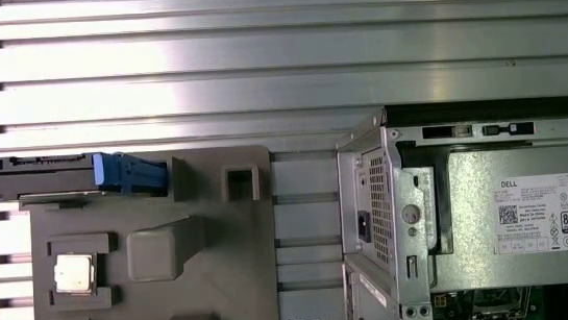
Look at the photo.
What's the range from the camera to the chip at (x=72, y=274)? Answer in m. 0.352 m.
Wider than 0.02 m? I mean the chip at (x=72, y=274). Yes.
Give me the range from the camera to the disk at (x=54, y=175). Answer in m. 0.222 m.
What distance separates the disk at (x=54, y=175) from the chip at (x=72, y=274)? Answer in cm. 16.6 cm.
